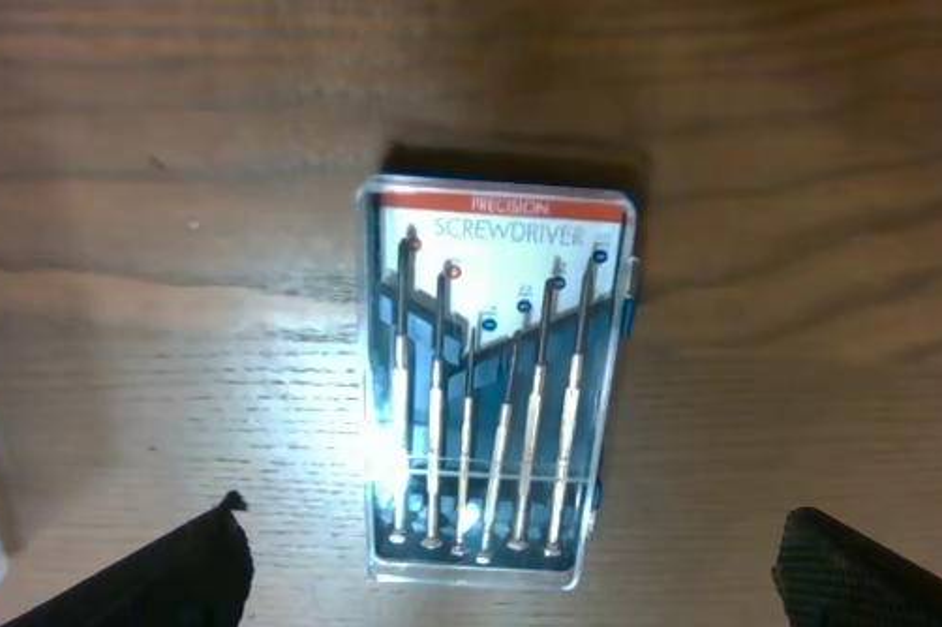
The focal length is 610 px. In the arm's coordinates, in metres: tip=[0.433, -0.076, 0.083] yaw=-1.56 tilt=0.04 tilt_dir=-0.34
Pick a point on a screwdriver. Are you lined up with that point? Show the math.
Screwdriver: at (511, 367)
Going straight down, the gripper lands at: (505, 339)
Gap right in the image ≈ 0.001 m
Gap up in the image ≈ -0.008 m
Image right, in the arm's axes = (cos(yaw), sin(yaw)) = (cos(-1.56), sin(-1.56)) = (0.011, -1.000)
Image up, in the arm's axes = (-sin(yaw), cos(yaw)) = (1.000, 0.011)
Move = gap right × image right + gap up × image up = 0.001 × (0.011, -1.000) + (-0.008) × (1.000, 0.011) = (-0.008, -0.001) m
Goal = tip + move = (0.433, -0.076) + (-0.008, -0.001) = (0.425, -0.077) m
Length of the move = √((-0.008)² + (-0.001)²) = 0.008 m
Lined up (within 0.02 m)? 0.008 < 0.02, so yes
